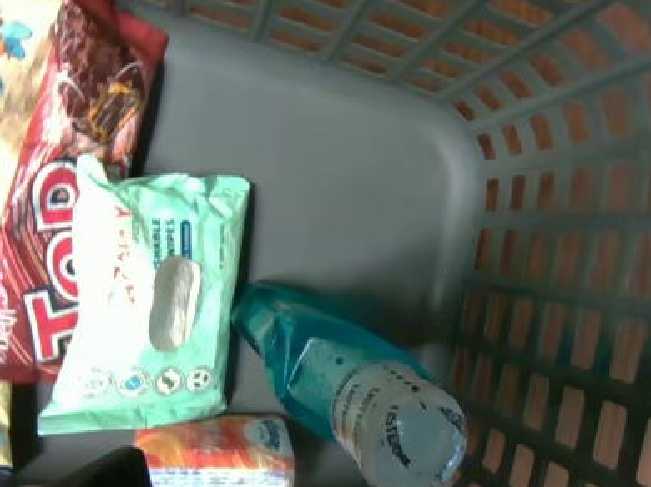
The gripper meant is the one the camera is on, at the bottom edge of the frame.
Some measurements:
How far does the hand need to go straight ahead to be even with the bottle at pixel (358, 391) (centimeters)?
About 5.9 centimeters.

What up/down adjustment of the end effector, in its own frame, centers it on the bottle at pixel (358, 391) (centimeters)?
Down: 2.4 centimeters.

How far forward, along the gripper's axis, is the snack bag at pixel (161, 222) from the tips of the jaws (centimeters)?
About 17.2 centimeters.

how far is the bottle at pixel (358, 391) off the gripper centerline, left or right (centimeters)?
Left: 1.4 centimeters.

